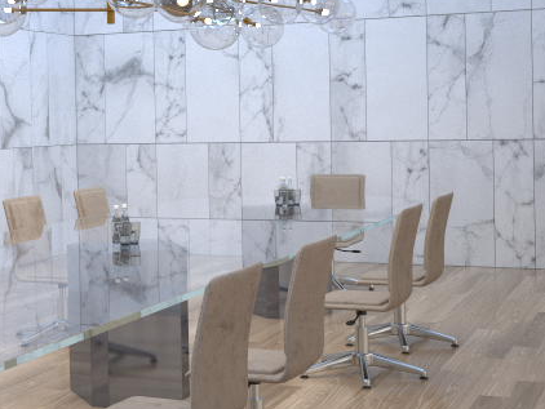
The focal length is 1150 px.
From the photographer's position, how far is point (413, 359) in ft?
24.0

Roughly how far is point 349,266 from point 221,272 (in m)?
6.70

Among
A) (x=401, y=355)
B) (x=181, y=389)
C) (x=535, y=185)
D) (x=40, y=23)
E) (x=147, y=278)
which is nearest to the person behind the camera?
(x=147, y=278)

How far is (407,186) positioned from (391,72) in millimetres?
1159

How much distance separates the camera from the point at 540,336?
26.4 feet

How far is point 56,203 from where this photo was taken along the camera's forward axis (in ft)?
41.2

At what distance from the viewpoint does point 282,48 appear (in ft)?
39.7

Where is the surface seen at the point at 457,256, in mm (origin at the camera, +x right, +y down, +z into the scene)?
(1818, 502, 11693)

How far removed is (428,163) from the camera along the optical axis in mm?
11711

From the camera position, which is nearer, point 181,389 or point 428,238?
point 181,389

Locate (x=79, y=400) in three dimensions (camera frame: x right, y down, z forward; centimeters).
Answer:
(-105, 107, 622)

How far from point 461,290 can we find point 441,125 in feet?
7.15

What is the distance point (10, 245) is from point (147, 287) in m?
1.84

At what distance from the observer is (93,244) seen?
20.6 feet

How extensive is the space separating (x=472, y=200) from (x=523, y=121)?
0.91m

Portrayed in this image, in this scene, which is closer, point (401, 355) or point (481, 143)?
point (401, 355)

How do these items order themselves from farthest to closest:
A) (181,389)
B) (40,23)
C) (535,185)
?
(40,23), (535,185), (181,389)

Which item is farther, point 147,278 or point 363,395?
point 363,395

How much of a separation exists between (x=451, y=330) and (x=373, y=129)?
13.0ft

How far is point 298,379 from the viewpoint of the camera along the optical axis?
265 inches

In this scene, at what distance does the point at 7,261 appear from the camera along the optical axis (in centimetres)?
557

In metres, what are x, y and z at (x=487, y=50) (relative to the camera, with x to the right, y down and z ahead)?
(2.09, -1.51, 11.44)

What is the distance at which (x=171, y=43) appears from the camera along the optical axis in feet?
41.0
